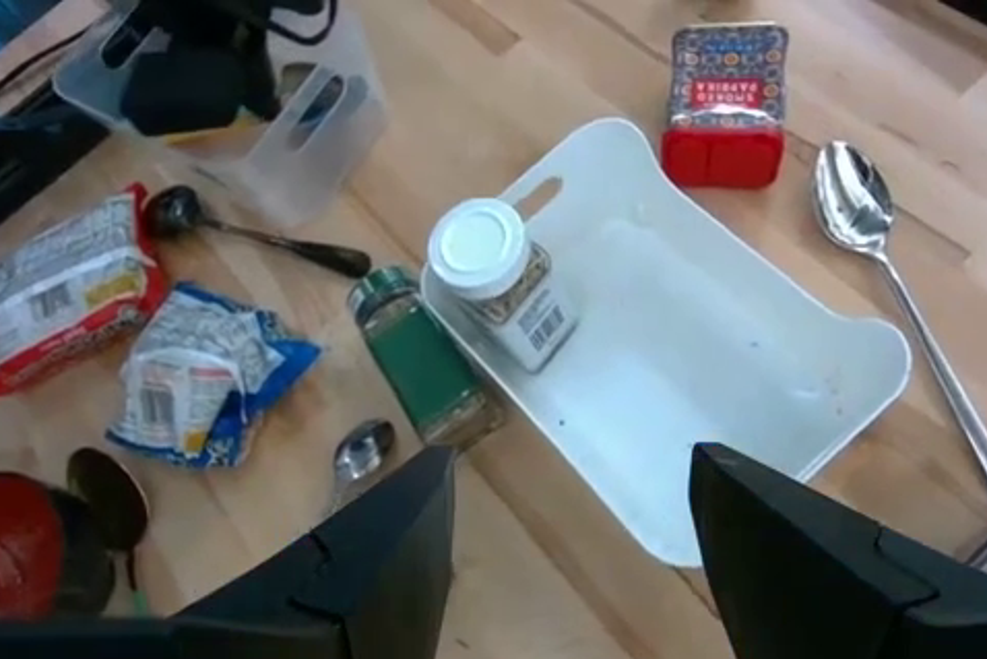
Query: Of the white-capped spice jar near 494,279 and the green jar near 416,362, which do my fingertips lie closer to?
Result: It's the white-capped spice jar that's closer.
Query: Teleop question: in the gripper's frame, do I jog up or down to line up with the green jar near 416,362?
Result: Shift down.
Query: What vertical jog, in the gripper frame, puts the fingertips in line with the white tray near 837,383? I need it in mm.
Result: Shift 69 millimeters down.
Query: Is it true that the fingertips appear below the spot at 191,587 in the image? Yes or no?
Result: No.
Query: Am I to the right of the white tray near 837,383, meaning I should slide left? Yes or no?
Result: no
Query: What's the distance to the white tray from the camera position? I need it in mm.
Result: The camera is 335 millimeters from the white tray.
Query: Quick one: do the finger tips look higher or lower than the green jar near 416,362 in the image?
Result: The finger tips are lower in the image.
